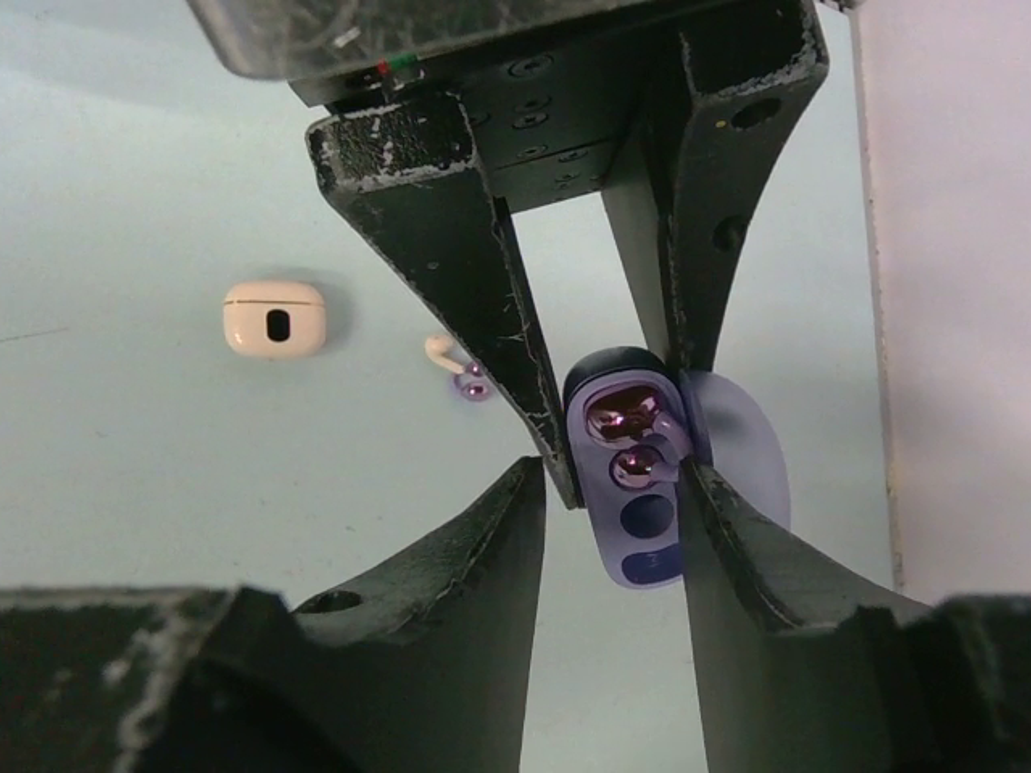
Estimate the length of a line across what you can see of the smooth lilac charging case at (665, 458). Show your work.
Real size ≈ 4.5 cm
Endpoints: (580, 484), (770, 427)
Apparent size = √((770 − 580)² + (484 − 427)²) = 198 px
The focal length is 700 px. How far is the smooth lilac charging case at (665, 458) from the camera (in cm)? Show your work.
Depth = focal length × real size ÷ apparent size = 700 × 4.5 ÷ 198 = 15.9 cm
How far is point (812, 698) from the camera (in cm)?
5.5
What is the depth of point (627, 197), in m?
0.146
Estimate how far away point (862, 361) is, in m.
0.669
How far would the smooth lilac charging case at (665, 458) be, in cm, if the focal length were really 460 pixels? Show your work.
Depth = focal length × real size ÷ apparent size = 460 × 4.5 ÷ 198 = 10.5 cm
